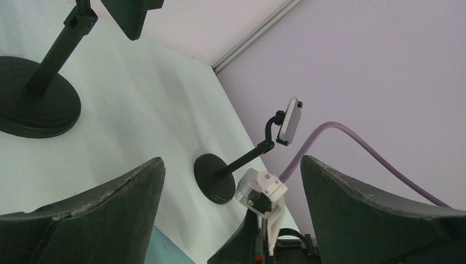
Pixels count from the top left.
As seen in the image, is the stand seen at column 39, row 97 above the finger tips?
Yes.
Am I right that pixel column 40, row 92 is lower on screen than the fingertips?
No.
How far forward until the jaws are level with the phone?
The phone: 17 cm.
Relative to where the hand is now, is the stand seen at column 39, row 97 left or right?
Looks like left.
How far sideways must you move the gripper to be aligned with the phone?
Roughly 9 cm right for the phone.
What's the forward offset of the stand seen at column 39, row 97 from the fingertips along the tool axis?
Approximately 14 cm.
